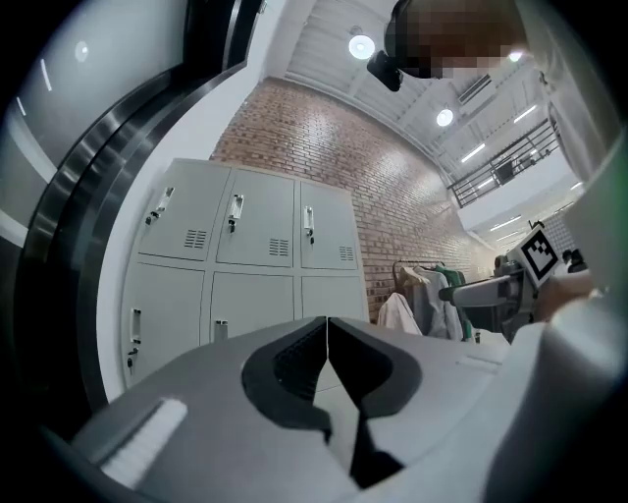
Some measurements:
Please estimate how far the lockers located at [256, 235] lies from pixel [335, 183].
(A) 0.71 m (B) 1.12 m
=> B
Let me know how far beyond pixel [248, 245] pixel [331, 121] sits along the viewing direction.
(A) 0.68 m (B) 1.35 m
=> B
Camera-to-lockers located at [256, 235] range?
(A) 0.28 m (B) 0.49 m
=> B
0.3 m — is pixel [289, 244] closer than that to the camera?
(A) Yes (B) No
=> B
